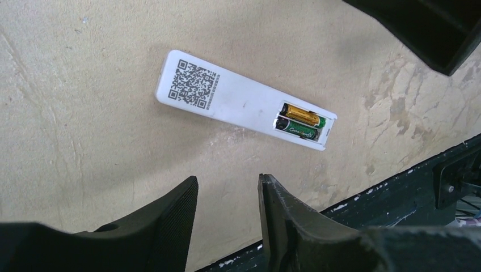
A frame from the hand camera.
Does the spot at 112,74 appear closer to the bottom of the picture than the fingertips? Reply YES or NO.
NO
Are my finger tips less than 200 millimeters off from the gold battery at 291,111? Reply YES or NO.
YES
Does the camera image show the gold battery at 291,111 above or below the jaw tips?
above
